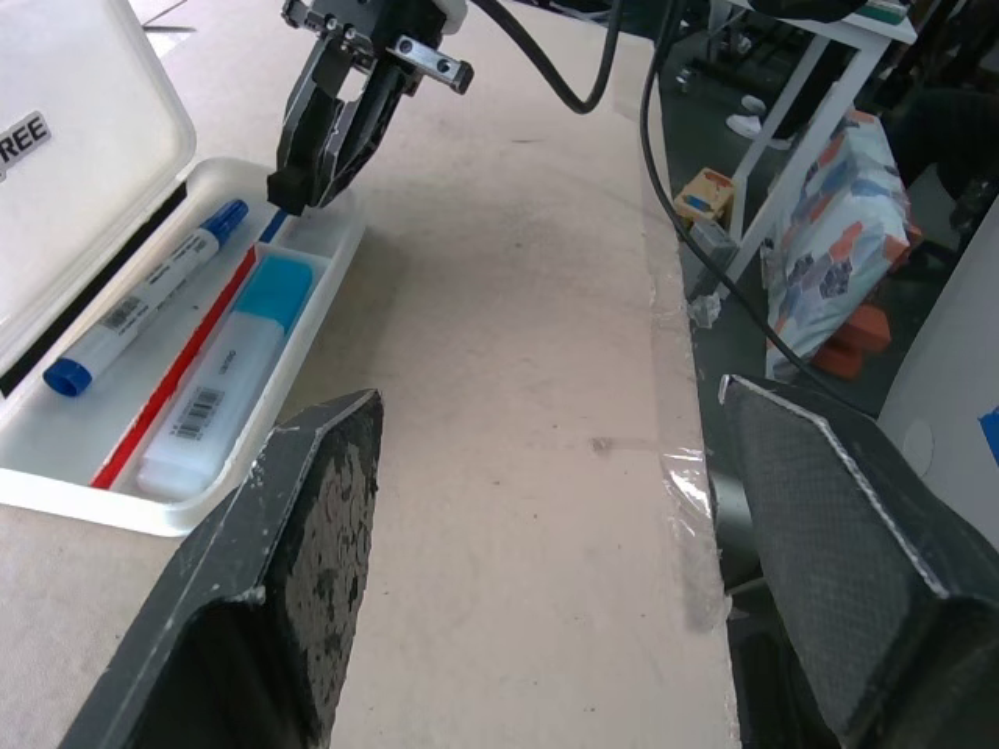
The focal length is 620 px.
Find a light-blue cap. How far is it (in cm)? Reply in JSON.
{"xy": [275, 292], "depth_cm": 26.4}
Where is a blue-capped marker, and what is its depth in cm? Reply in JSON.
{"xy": [102, 344], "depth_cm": 22.8}
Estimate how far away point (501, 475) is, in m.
0.23
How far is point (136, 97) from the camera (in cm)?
28.1
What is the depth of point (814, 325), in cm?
132.8
